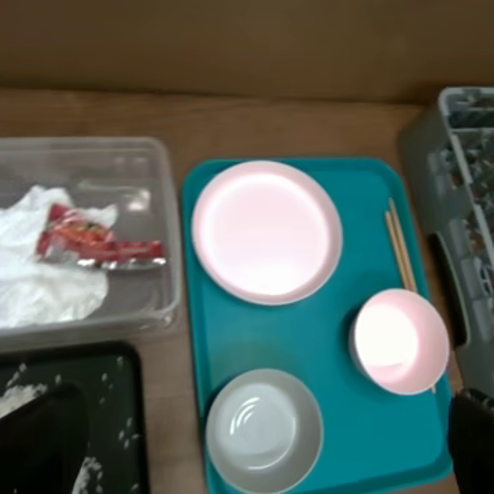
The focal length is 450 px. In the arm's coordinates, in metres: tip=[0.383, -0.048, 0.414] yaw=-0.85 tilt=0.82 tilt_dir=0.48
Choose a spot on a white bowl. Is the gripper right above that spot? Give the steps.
White bowl: at (265, 416)
Where the gripper would land: (171, 402)
Offset right in the picture ≈ 0.103 m
Offset up in the picture ≈ -0.013 m
Picture right, in the arm's axes = (cos(yaw), sin(yaw)) = (cos(-0.85), sin(-0.85)) = (0.660, -0.751)
Picture up, in the arm's axes = (-sin(yaw), cos(yaw)) = (0.751, 0.660)
Move = offset right × picture right + offset up × picture up = 0.103 × (0.660, -0.751) + (-0.013) × (0.751, 0.660) = (0.058, -0.086) m
Target = tip + move = (0.383, -0.048) + (0.058, -0.086) = (0.441, -0.134) m
Distance to move = √(0.058² + (-0.086)²) = 0.104 m
Lined up (within 0.02 m)? 0.104 ≥ 0.02, so no
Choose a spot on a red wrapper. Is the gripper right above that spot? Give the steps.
Red wrapper: at (76, 242)
Where the gripper would land: (171, 402)
Offset right in the picture ≈ -0.115 m
Offset up in the picture ≈ 0.163 m
Picture right, in the arm's axes = (cos(yaw), sin(yaw)) = (cos(-0.85), sin(-0.85)) = (0.660, -0.751)
Picture up, in the arm's axes = (-sin(yaw), cos(yaw)) = (0.751, 0.660)
Move = offset right × picture right + offset up × picture up = -0.115 × (0.660, -0.751) + 0.163 × (0.751, 0.660) = (0.047, 0.194) m
Target = tip + move = (0.383, -0.048) + (0.047, 0.194) = (0.430, 0.146) m
Distance to move = √(0.047² + 0.194²) = 0.200 m
Lined up (within 0.02 m)? 0.200 ≥ 0.02, so no
